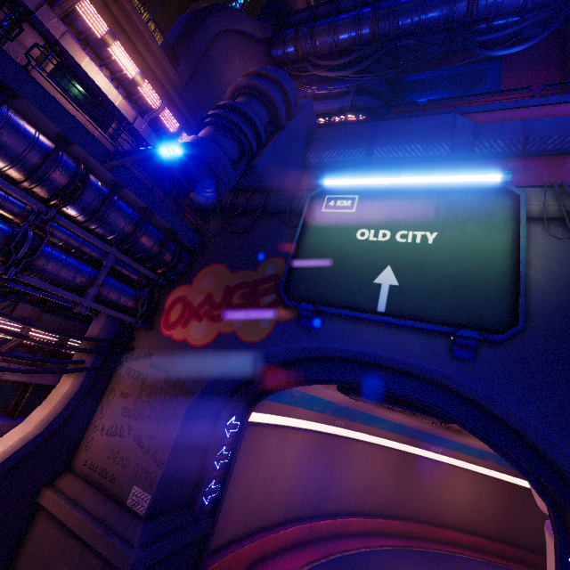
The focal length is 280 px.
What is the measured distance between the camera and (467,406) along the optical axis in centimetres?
1029

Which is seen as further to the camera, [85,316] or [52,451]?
[85,316]

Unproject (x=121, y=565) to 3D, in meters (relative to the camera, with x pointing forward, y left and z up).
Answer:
(8.89, 5.10, -8.77)

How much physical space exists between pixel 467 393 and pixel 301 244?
7.90 m

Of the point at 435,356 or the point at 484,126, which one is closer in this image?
the point at 435,356

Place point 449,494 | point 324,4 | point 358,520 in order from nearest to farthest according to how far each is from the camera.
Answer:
point 358,520 < point 324,4 < point 449,494

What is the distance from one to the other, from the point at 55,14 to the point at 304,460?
29.7 metres

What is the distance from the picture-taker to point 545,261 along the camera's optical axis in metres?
9.09

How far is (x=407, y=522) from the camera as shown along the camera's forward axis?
29.7 m

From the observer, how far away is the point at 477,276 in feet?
29.5

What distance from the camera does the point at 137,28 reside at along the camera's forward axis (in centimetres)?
1728

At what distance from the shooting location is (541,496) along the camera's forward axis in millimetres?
10273

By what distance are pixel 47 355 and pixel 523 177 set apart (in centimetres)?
2350

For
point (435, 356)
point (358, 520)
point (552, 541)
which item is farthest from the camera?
point (358, 520)

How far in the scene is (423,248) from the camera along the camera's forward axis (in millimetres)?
9984

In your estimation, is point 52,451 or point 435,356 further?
point 52,451

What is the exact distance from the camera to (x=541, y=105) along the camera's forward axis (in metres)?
13.8

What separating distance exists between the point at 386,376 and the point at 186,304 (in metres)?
9.38

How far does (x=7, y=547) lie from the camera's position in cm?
1026

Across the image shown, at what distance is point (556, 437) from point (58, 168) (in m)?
16.0

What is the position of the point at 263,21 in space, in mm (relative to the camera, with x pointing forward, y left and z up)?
(29297, 2243, 27054)

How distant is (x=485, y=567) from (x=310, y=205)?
39712mm

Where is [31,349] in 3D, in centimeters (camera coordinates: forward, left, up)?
(1307, 1162, -296)
